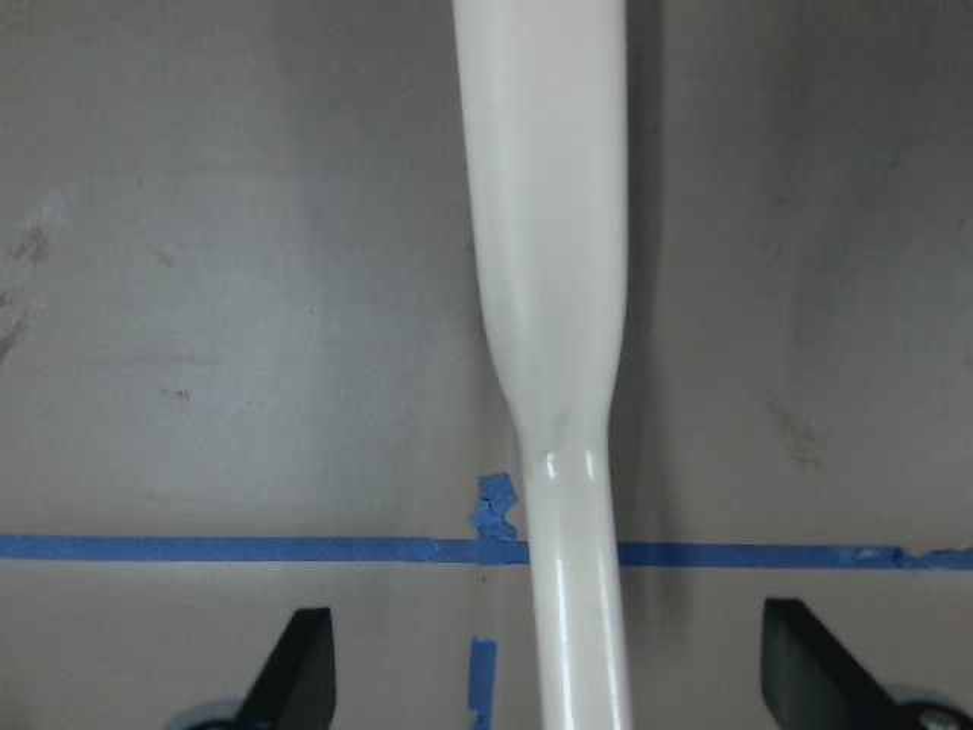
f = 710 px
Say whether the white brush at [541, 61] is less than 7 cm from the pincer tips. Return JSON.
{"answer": false}
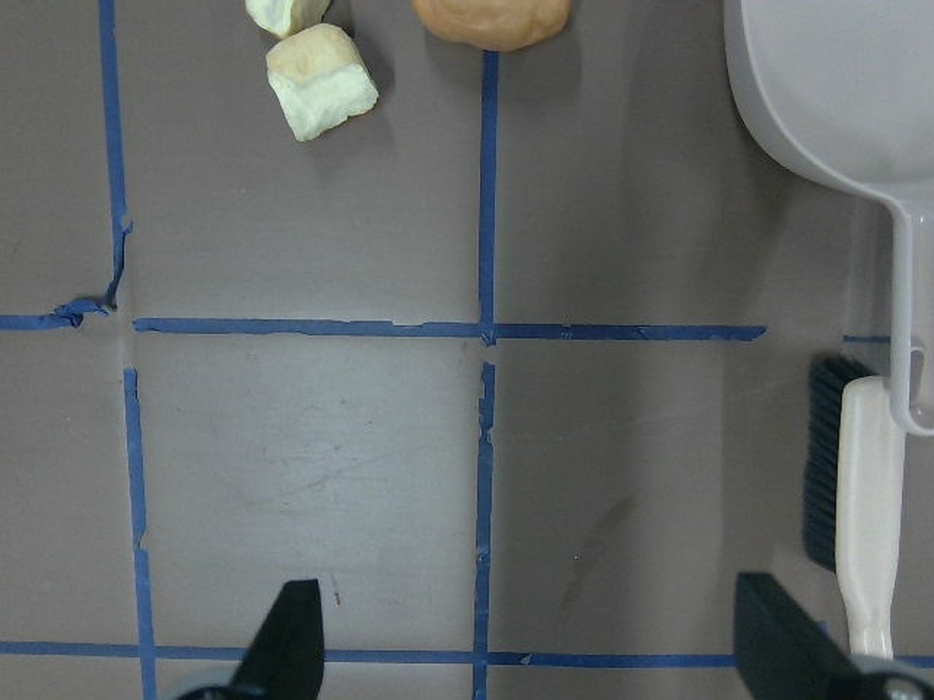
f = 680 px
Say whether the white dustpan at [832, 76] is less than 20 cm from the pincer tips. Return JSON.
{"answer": false}
